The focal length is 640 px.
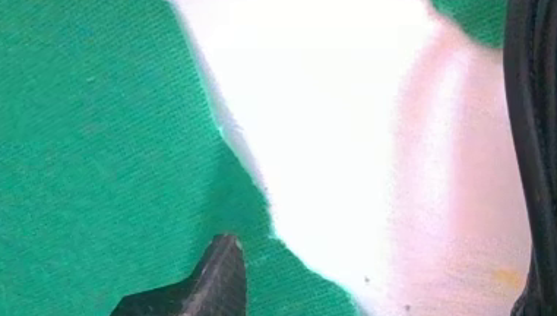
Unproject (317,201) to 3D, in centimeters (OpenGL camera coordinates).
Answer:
(1.0, -1.1, -16.0)

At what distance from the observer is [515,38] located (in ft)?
0.38

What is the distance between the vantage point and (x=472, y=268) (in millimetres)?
142

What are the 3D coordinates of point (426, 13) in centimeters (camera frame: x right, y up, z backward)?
(3.3, 3.2, -14.3)

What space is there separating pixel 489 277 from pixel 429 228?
18 millimetres

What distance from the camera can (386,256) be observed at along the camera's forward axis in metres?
0.15

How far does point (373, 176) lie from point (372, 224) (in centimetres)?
1.2

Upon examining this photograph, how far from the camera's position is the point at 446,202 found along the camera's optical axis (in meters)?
0.14

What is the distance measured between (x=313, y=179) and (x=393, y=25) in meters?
0.04

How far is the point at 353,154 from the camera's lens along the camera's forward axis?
15.4cm

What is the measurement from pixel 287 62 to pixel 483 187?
5.6 centimetres

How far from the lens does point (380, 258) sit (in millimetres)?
153

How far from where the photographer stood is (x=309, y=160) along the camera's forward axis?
0.16m

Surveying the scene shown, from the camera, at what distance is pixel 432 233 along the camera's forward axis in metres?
0.15

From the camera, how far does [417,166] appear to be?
0.15 metres

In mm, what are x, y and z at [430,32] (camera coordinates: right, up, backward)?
(34, 28, -143)
